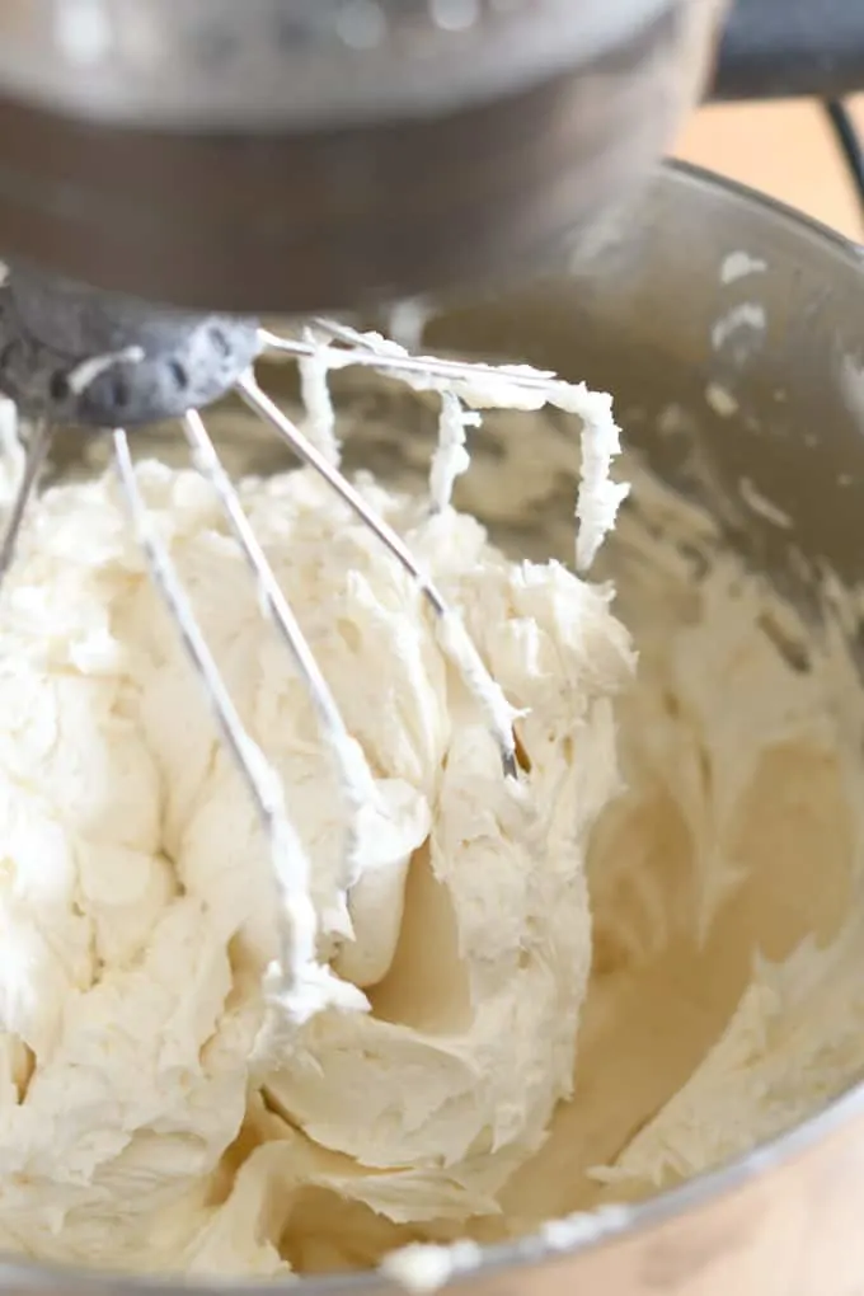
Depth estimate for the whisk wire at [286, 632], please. Approximately 345 mm.
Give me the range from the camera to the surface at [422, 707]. Approximately 421 mm.
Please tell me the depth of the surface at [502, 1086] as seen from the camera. Approximately 411 mm.
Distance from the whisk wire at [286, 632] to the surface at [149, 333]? Approximately 74 mm.
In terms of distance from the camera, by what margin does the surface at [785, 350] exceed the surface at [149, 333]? Approximately 151 mm.
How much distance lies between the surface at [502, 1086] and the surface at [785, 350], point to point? Approximately 148 mm.
